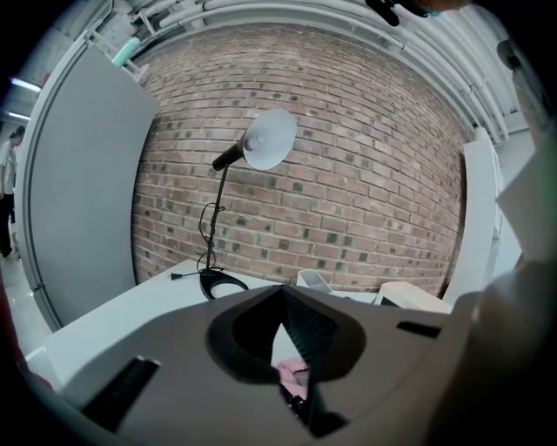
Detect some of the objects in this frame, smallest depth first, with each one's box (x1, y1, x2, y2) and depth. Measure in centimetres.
black desk lamp: [199, 109, 298, 300], 31.1 cm
white plastic container: [297, 269, 332, 294], 48.8 cm

